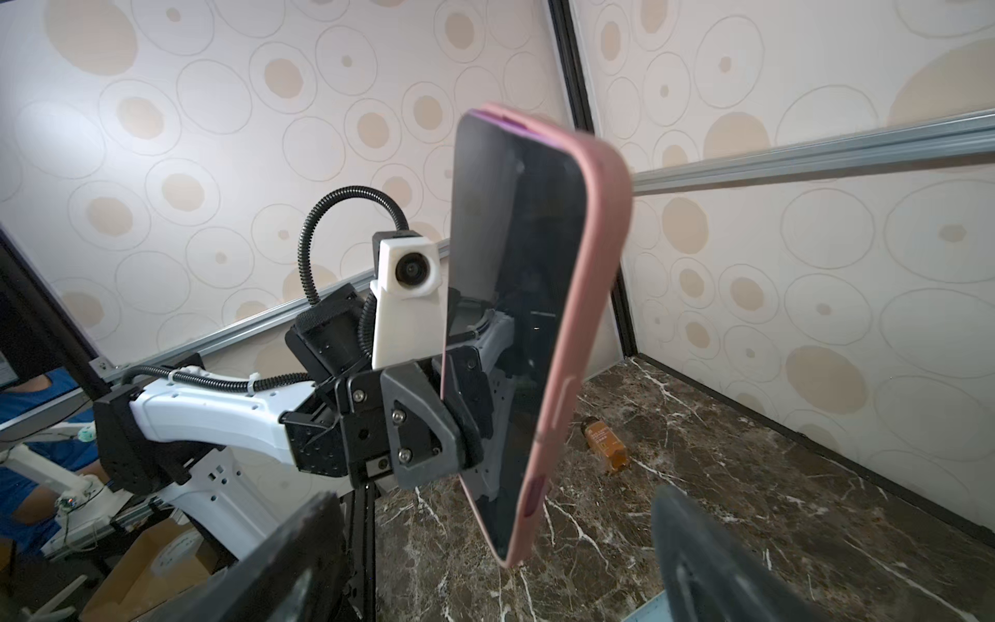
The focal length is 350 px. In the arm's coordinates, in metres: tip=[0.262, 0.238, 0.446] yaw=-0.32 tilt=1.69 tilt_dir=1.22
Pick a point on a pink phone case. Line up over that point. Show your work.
Pink phone case: at (602, 167)
Where the gripper would land: below the picture
Offset right in the picture ~ 0.042 m
Offset up in the picture ~ -0.004 m
Picture right, in the arm's axes = (cos(yaw), sin(yaw)) = (cos(-0.32), sin(-0.32)) = (0.949, -0.315)
Picture up, in the arm's axes = (-sin(yaw), cos(yaw)) = (0.315, 0.949)
Move = offset right * picture right + offset up * picture up = 0.042 * (0.949, -0.315) + (-0.004) * (0.315, 0.949) = (0.039, -0.017) m
Goal = tip + move = (0.262, 0.238) + (0.039, -0.017) = (0.301, 0.221) m
Length of the move = sqrt(0.039**2 + (-0.017)**2) = 0.043 m
Lined up before the move (within 0.02 m)? 0.043 >= 0.02, so no
